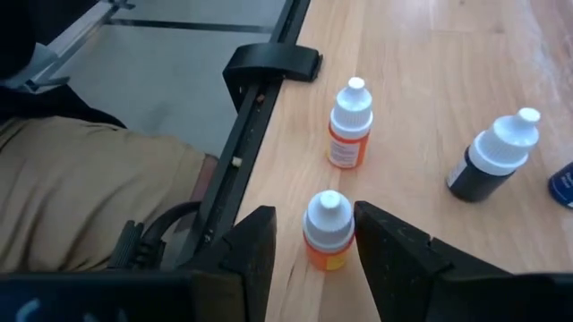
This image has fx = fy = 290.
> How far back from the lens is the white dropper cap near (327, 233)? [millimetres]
Roughly 93 millimetres from the viewpoint.
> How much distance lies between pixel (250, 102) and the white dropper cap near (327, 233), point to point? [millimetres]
It's about 101 millimetres.
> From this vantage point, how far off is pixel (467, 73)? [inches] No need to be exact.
7 inches or so.
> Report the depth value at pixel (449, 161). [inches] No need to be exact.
Pixel (449, 161) sits about 5 inches away.
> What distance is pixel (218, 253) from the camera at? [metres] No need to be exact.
Somewhere near 0.07 metres.
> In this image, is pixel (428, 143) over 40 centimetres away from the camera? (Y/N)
N.
